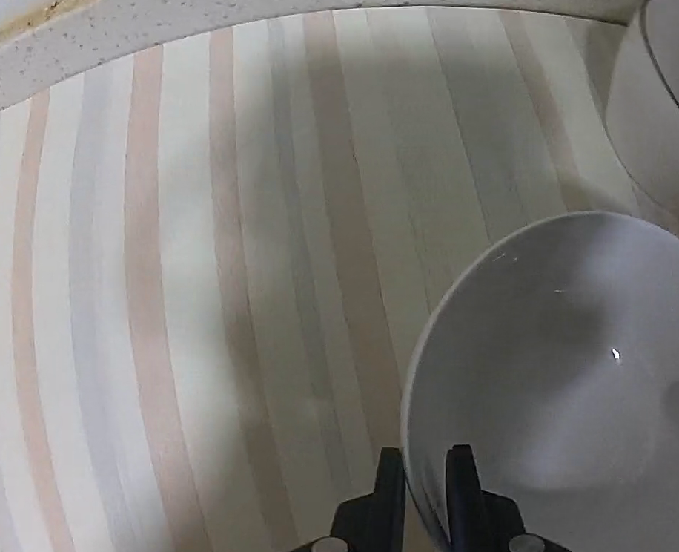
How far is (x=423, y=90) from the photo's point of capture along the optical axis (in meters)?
0.183

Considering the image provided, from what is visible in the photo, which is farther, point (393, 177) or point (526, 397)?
point (393, 177)

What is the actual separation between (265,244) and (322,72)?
8.2cm

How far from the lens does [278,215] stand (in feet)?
0.554

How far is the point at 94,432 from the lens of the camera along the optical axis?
0.151m

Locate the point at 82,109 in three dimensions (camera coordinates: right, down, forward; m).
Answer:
(-0.129, -0.085, 0.186)

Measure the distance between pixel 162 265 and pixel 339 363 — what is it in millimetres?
78

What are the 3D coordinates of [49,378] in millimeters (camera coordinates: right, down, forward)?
(-123, 36, 157)

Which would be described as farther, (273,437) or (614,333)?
(273,437)

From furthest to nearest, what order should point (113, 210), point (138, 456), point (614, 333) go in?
point (113, 210) > point (138, 456) > point (614, 333)

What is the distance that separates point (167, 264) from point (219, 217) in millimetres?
27

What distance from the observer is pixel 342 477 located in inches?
5.74

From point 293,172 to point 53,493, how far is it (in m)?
0.165

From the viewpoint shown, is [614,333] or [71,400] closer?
[614,333]

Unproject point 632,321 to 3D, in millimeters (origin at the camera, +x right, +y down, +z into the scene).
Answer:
(96, 13, 125)

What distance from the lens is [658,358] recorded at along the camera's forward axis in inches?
4.79

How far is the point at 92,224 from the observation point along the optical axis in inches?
6.75

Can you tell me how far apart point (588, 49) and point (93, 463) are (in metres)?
0.304

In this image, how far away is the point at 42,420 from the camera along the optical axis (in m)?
0.152

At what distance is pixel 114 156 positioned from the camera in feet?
0.586

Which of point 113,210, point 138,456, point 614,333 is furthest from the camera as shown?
point 113,210

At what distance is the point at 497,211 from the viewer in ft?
0.554

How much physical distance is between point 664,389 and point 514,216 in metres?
0.088
